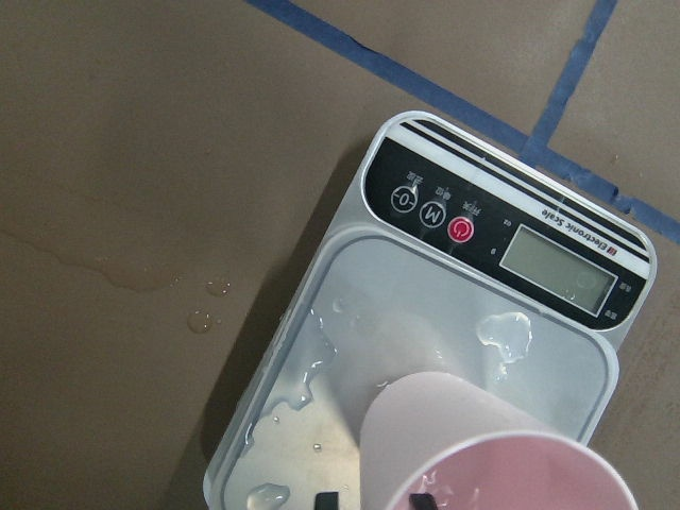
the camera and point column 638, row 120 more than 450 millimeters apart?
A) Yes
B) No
B) No
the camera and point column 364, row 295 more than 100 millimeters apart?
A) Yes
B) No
A) Yes
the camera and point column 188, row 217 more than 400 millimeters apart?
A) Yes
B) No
B) No
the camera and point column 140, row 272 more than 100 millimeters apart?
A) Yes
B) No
A) Yes
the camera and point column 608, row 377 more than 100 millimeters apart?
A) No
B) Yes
B) Yes
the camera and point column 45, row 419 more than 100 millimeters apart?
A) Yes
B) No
A) Yes
